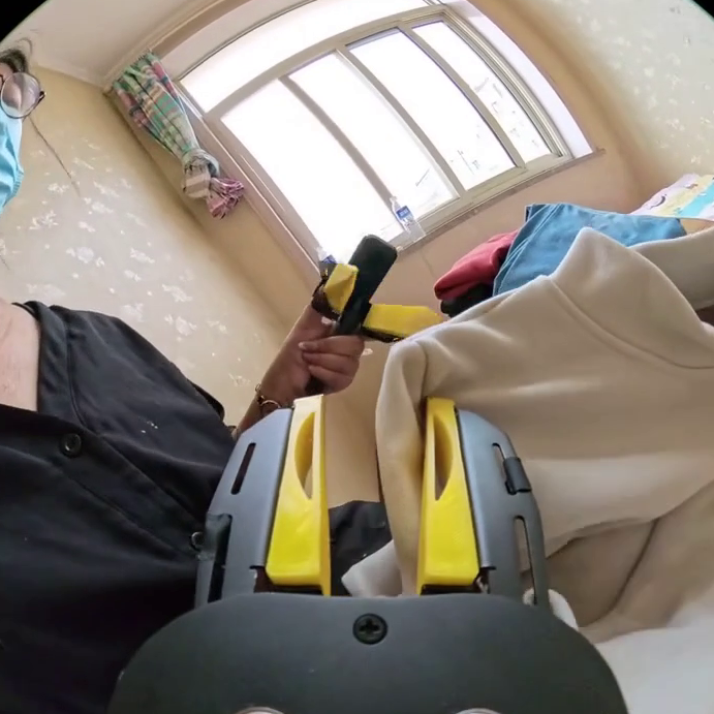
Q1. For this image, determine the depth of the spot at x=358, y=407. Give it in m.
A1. 1.6

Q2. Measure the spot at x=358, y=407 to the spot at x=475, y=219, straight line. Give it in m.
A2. 1.2

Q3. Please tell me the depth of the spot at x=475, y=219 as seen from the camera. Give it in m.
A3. 1.3

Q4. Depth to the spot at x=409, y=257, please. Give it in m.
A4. 1.4

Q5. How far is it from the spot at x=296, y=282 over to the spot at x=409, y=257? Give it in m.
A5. 0.6

